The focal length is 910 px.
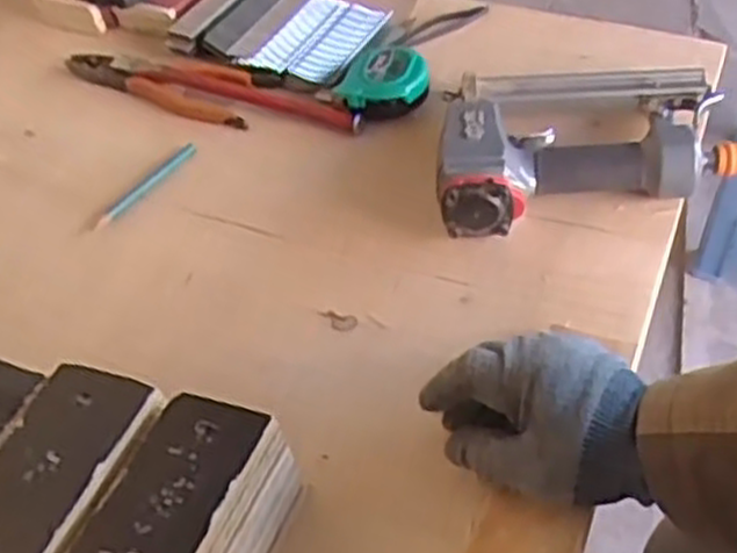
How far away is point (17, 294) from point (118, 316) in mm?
84

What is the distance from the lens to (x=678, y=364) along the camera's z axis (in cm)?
124.3

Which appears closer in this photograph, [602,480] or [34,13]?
[602,480]

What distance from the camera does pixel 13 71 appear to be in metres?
0.875

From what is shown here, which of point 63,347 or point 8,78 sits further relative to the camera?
point 8,78

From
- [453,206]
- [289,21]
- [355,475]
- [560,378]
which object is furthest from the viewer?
[289,21]

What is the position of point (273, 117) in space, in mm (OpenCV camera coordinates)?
(-75, -132, 782)

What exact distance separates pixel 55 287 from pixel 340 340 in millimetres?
212

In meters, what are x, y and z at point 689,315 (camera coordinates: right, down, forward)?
(0.480, 0.059, 1.303)

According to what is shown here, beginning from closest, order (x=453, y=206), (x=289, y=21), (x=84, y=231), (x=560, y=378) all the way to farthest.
1. (x=560, y=378)
2. (x=453, y=206)
3. (x=84, y=231)
4. (x=289, y=21)

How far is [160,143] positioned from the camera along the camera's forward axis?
776 millimetres

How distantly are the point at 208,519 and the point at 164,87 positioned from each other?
45.2cm

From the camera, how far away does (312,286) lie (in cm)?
66.9

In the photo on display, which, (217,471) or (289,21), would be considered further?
(289,21)

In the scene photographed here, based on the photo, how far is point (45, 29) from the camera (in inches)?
35.22

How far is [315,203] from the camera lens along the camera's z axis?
2.359ft

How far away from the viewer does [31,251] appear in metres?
0.733

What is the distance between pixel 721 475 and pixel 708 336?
2.942 ft

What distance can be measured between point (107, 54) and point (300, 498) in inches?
18.66

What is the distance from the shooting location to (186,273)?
2.246ft

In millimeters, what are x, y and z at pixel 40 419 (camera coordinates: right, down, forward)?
(-167, 75, 521)

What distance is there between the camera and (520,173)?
25.95 inches

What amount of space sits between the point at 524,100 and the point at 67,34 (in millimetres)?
423
